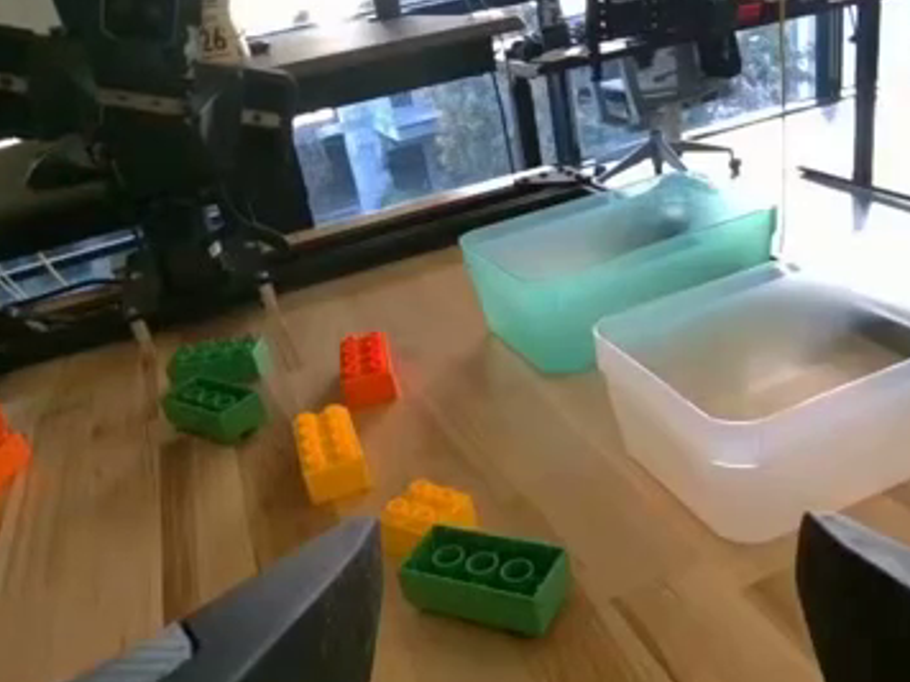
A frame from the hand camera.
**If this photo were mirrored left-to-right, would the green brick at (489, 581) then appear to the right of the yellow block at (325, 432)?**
No

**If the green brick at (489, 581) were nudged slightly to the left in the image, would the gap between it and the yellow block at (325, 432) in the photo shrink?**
Yes

